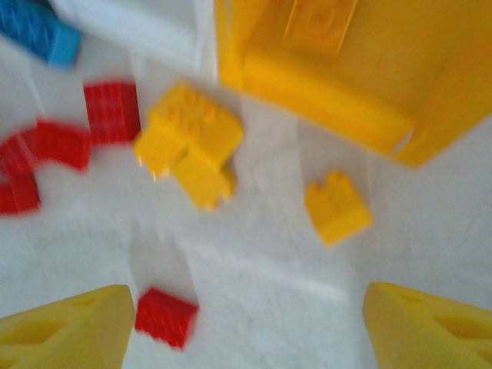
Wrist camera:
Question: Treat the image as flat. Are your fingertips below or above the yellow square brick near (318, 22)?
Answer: below

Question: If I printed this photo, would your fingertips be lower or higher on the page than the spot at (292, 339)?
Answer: higher

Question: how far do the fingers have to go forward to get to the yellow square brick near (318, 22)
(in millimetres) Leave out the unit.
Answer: 115

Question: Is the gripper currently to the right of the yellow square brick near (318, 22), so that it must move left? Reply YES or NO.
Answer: NO

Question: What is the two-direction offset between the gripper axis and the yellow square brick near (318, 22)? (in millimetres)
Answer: right by 39, then up by 80

